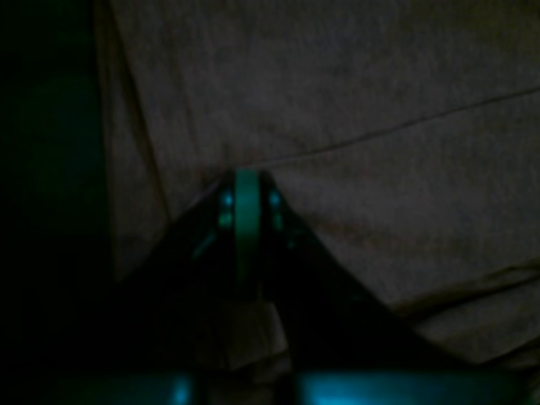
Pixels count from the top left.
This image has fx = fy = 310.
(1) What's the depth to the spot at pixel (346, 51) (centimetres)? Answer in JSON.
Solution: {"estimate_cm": 11.4}
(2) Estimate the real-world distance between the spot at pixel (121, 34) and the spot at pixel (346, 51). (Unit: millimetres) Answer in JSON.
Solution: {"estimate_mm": 77}
